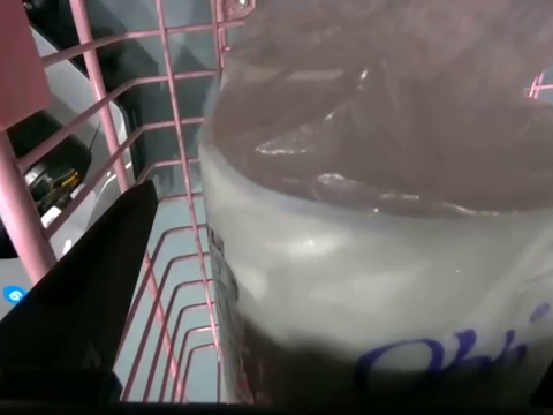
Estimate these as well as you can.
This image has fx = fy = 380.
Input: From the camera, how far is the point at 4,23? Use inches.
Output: I'd estimate 3.7 in.
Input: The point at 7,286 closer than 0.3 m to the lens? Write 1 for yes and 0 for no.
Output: 0
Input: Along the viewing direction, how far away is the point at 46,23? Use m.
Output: I'd say 0.560 m.
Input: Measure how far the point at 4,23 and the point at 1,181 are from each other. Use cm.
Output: I get 4.0 cm.
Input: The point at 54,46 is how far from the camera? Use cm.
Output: The camera is 54.8 cm from the point at 54,46.
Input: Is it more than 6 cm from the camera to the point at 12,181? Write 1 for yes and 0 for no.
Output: 1
